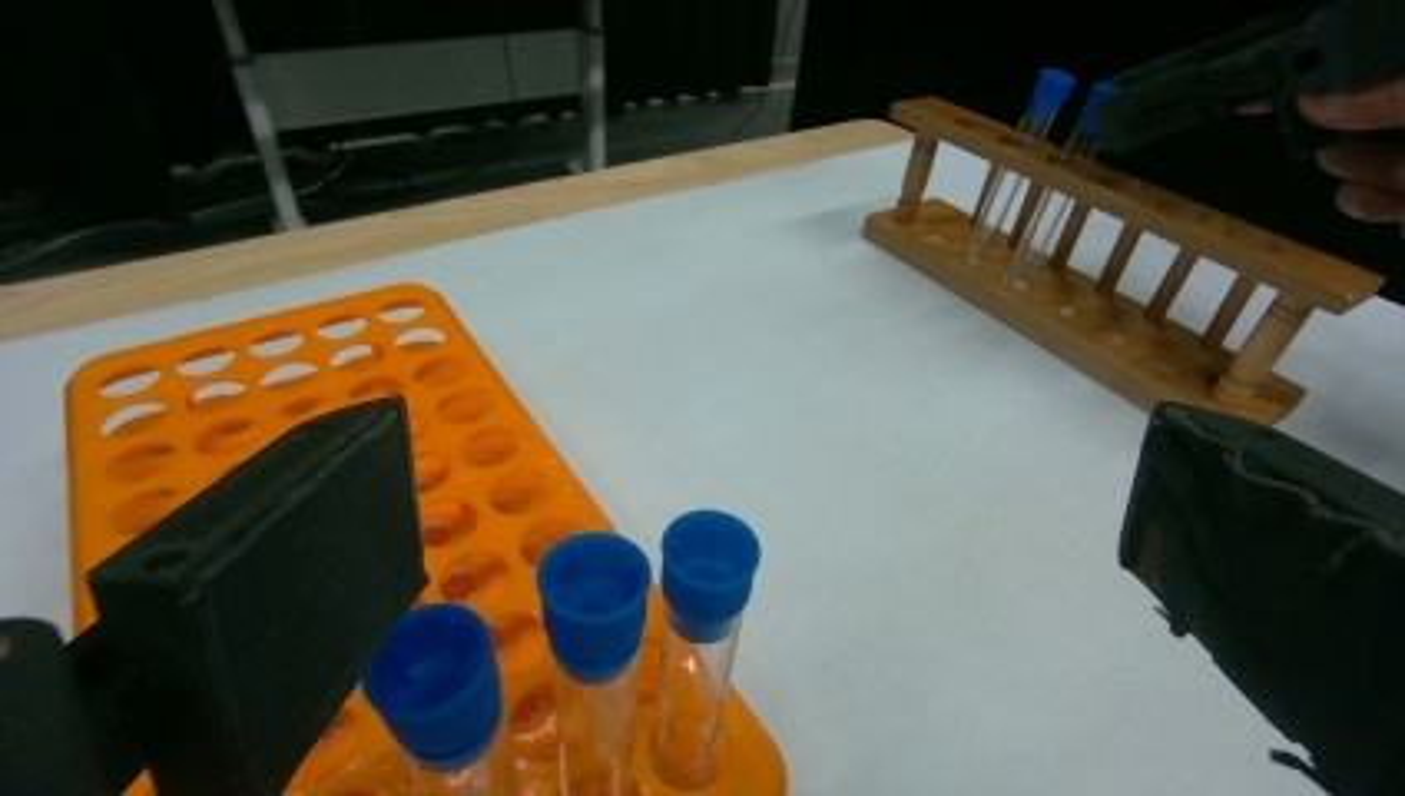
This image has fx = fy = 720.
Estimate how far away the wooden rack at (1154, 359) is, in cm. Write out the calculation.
Physical span ≈ 21.6 cm
Opposite edges: (900, 196), (1284, 350)
Apparent span = √((1284 − 900)² + (350 − 196)²) = 414 px
Distance = focal length × physical span / apparent span = 720 × 21.6 / 414 = 37.6 cm
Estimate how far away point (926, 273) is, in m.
0.435
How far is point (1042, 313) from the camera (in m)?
0.384
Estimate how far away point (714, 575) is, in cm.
11.7
